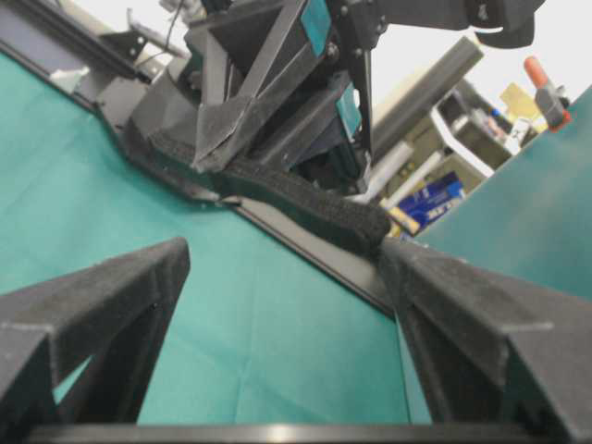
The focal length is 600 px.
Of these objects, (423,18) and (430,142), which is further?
(430,142)

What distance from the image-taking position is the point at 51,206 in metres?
0.537

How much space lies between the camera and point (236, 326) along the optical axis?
1.948 ft

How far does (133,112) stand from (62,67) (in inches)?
4.80

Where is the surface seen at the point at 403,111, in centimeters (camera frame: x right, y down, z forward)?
(60.6, -66.0, 329.9)

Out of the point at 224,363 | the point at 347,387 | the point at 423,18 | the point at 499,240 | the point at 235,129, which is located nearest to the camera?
the point at 235,129

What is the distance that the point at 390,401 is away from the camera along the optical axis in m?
0.686

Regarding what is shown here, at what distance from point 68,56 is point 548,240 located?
0.637 meters

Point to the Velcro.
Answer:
[305, 204]

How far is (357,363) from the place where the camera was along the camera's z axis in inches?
27.52

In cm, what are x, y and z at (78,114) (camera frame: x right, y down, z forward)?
(-24.4, -13.3, 68.0)

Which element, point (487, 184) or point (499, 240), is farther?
point (487, 184)

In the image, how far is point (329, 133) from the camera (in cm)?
23.2

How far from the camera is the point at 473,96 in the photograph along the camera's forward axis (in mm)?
3001

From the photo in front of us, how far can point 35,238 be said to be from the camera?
19.50 inches

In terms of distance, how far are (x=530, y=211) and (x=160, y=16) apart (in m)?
0.923

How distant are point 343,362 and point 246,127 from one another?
1.756ft

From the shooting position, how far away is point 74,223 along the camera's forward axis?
542mm
